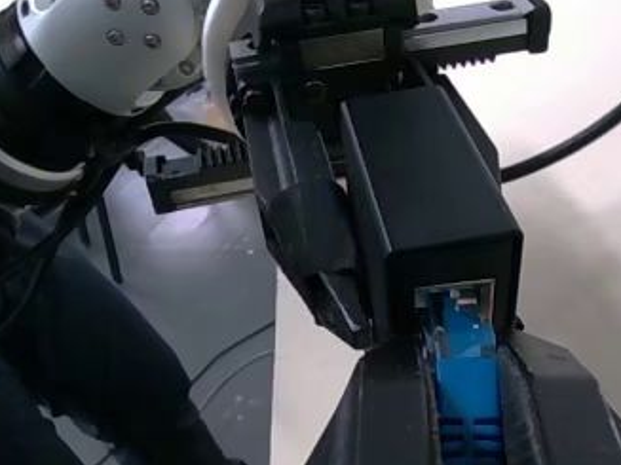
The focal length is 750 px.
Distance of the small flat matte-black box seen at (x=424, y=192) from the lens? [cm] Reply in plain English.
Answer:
Along the camera's viewing axis, the small flat matte-black box seen at (x=424, y=192) is 10.4 cm out.
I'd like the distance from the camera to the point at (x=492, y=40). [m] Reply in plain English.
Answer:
Looking through the camera, the point at (x=492, y=40) is about 0.171 m away.
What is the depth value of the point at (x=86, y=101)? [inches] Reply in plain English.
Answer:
The camera is separated from the point at (x=86, y=101) by 10.4 in.
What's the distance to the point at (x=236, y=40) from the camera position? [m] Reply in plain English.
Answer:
The range from the camera to the point at (x=236, y=40) is 0.170 m.
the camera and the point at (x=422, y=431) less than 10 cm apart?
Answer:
yes
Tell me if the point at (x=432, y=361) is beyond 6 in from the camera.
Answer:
no
